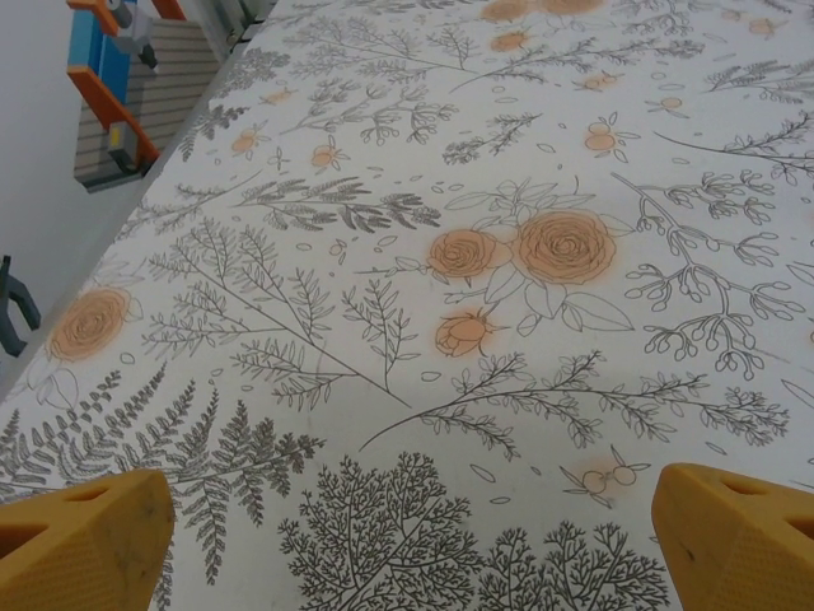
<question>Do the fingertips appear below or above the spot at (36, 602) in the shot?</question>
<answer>Above</answer>
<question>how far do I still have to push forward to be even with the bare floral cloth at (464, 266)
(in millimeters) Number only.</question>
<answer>125</answer>
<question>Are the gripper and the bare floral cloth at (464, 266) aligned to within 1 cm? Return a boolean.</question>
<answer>False</answer>
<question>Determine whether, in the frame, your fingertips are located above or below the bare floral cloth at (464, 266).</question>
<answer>Below</answer>
